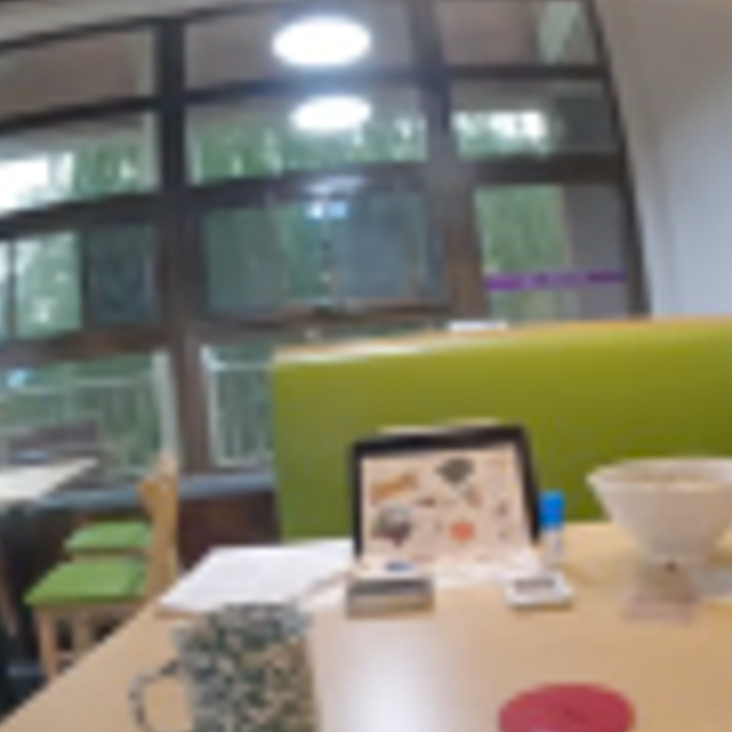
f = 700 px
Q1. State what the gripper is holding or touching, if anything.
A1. No gripper is visible, and nothing appears to be held.

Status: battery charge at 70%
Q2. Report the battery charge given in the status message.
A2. 70%

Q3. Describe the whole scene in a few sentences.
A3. A light wooden table holds a patterned mug, a pale bowl, some white paper, a dark-framed panel with pictures on it, and a few small items. Behind it is a green bench back, with a green-seated wooden chair off to the left. Large dark-framed windows look out onto greenery.

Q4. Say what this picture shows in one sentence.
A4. It shows a blurry view of a wooden table with a mug, a bowl and other items, beside a green bench and large windows.

Q5. Next: the white bowl at (671,510) or the surface at (366,172), which is closer to the camera? Tell me briefly.
A5. Closer: the white bowl at (671,510)

Q6. Could you estimate how far the surface at (60,189) is from the camera? Tell me briefly.
A6. 113.9 inches or so.

